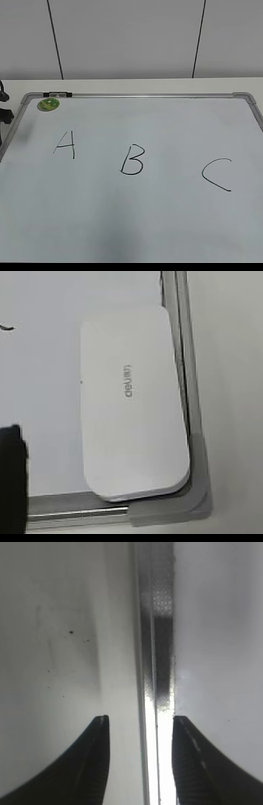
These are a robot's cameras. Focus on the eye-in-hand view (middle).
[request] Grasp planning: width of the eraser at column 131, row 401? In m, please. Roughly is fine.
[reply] 0.06m
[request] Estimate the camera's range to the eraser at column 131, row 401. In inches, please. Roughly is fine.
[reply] 13in
